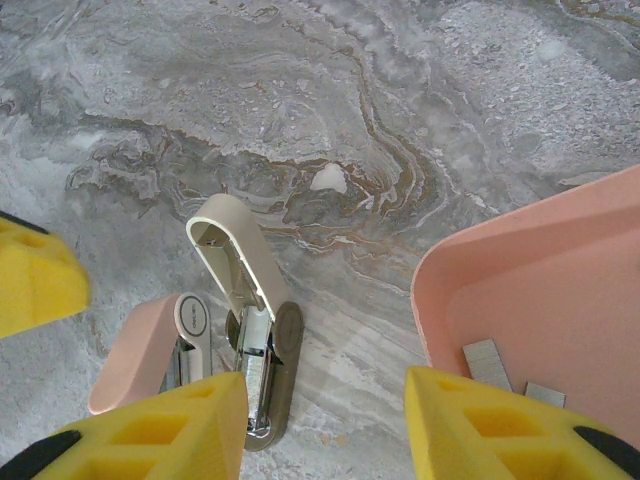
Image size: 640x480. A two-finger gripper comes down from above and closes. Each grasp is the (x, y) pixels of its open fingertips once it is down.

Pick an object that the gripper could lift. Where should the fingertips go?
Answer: [[199, 263], [292, 266]]

